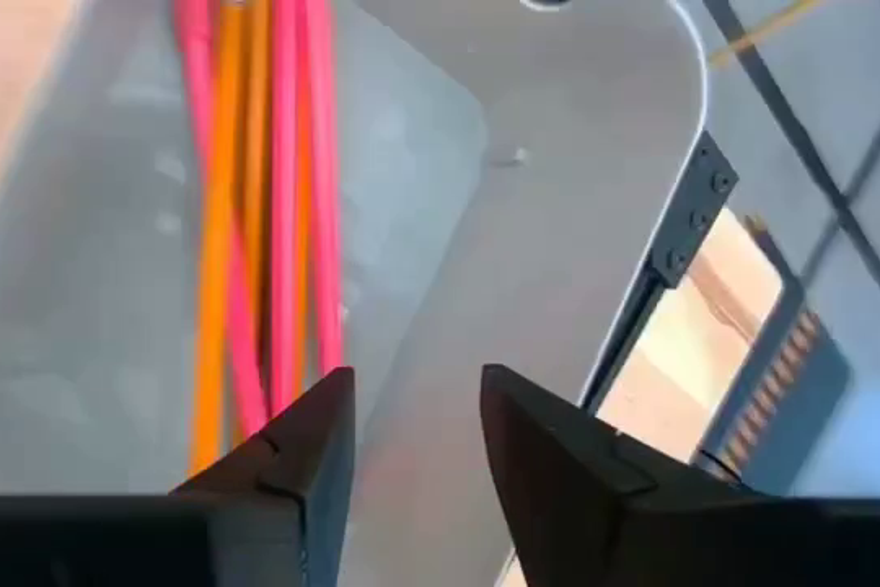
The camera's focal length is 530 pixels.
What's the offset between my fingertips and the long orange pencil seen at x=224, y=111, per axis of my own frame? Report lengths in m. left 0.051 meters / up 0.052 meters / forward 0.064 meters
which way to nudge the arm for the pink pencil seen at x=286, y=326, left or right left
Forward gap along the tool axis between gripper tips and the pink pencil seen at x=286, y=326? Report lengths in m. approx. 0.053 meters
